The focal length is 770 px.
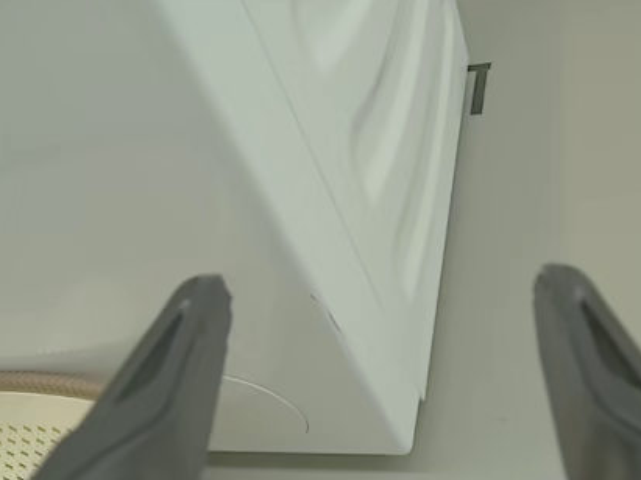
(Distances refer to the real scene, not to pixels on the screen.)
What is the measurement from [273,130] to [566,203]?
34.8 centimetres

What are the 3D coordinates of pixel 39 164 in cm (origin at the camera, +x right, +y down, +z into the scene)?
(-12.0, -3.3, 33.7)

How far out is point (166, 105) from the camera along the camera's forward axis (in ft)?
0.978

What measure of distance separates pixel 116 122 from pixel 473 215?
1.260 ft

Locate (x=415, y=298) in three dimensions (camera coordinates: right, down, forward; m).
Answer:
(0.064, 0.038, 0.515)

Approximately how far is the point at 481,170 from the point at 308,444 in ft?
0.949

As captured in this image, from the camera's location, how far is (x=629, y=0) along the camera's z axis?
73.4 cm

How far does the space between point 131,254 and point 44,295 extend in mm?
71

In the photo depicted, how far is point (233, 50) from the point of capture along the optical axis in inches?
12.08

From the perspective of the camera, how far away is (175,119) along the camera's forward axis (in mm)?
304

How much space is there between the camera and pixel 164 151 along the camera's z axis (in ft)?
1.045

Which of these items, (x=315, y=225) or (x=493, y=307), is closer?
(x=315, y=225)

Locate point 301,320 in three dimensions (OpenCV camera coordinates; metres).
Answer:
(-0.009, 0.040, 0.393)

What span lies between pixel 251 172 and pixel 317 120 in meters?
0.067

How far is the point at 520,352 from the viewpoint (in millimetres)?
538

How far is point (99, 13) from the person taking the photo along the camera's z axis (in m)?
0.269

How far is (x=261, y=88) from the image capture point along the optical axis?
1.069 feet

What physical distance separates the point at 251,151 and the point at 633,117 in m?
0.443

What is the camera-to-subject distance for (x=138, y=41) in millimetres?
277
